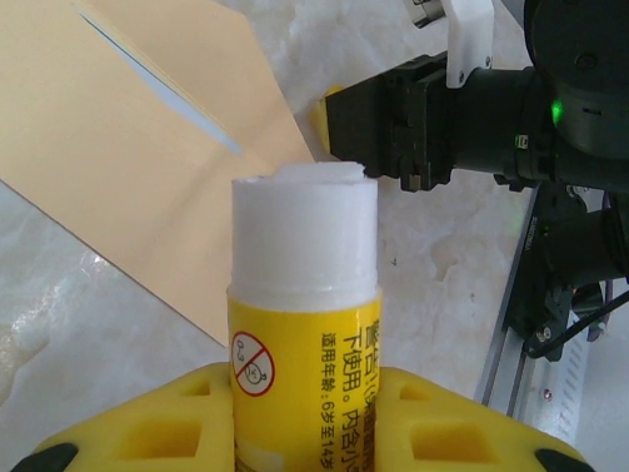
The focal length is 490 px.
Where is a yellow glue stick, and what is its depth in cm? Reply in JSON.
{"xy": [304, 296], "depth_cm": 7.0}
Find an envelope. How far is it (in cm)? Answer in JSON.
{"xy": [110, 92], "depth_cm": 27.1}
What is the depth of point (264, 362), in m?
0.072
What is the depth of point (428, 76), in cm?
25.4
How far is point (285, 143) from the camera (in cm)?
33.1
